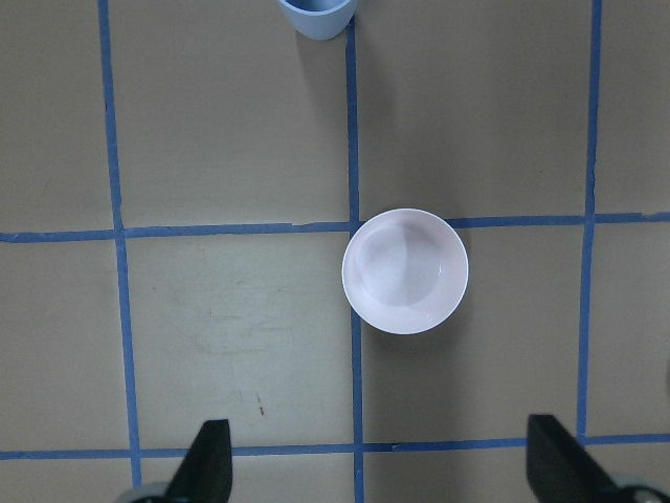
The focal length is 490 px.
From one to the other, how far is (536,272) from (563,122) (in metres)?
0.15

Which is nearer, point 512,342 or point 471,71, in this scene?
point 471,71

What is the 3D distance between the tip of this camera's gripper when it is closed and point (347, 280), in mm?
309

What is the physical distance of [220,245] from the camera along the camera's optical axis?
1.624 feet

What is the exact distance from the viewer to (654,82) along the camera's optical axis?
47.7cm

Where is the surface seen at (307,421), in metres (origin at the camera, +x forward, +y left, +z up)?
(0.517, 0.032, -0.179)

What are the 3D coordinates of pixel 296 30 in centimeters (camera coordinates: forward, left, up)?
(47.0, 4.0, 21.6)

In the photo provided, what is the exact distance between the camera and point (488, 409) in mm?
516

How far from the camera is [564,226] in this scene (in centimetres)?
49.3

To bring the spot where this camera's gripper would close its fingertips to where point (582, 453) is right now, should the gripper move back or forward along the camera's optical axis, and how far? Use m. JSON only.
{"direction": "back", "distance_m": 0.040}

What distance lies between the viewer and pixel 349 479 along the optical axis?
1.722 ft

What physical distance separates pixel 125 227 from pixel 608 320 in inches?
19.97

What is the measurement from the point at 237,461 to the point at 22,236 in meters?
0.32

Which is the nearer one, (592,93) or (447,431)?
(592,93)

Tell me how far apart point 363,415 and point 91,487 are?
0.31 metres

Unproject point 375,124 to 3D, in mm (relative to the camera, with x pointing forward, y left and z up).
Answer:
(481, -37, 128)

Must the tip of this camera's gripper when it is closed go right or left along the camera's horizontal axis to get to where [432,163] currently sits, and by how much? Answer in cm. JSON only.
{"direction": "right", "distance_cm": 8.3}

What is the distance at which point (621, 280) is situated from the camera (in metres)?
0.50

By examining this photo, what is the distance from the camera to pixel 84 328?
19.87 inches

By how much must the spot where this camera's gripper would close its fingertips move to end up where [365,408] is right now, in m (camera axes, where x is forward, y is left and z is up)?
(0.355, -0.017, -0.107)

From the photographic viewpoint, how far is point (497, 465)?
52.4 centimetres

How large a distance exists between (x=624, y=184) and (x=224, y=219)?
0.41 m

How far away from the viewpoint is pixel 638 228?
0.49m

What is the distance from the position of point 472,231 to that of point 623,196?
6.12 inches

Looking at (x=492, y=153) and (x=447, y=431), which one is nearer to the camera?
(x=492, y=153)
